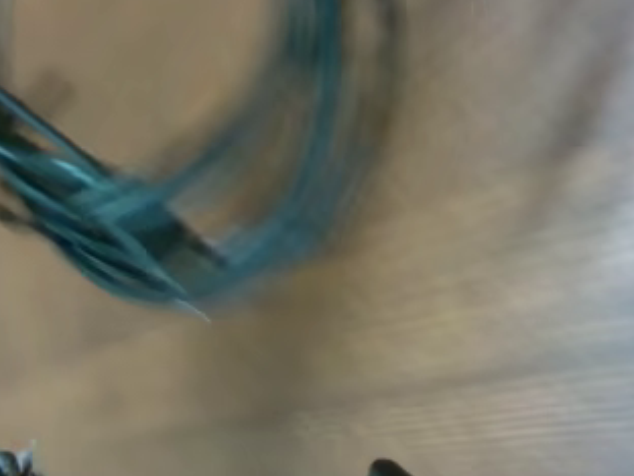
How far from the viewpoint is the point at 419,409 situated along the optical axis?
1.063ft

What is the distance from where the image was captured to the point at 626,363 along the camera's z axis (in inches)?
10.55

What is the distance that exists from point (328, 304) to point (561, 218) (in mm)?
125

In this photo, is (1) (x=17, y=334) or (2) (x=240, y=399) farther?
(1) (x=17, y=334)

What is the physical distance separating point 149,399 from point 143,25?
263 mm

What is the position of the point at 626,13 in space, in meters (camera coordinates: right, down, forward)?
(0.110, -0.081, 0.261)

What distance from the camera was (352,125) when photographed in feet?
1.109

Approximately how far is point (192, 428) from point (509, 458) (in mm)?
215

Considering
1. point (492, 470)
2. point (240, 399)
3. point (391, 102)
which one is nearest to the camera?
point (492, 470)

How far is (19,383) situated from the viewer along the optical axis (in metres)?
0.596

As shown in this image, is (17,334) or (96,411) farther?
(17,334)

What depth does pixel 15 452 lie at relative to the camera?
0.613 metres

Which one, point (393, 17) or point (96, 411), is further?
point (96, 411)

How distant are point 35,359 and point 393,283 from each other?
0.393 m

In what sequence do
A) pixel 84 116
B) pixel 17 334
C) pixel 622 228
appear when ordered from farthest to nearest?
pixel 17 334 → pixel 84 116 → pixel 622 228

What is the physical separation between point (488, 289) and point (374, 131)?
0.303 ft

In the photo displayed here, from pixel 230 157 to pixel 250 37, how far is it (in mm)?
70

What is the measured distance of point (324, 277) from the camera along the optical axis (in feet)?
1.165

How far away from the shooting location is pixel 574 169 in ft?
0.903

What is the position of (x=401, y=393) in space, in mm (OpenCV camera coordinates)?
(39, 76, 330)

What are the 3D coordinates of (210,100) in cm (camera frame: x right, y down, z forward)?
(-6.6, -8.4, 40.2)

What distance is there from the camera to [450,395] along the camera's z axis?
314 mm

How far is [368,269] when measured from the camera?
33.7 cm
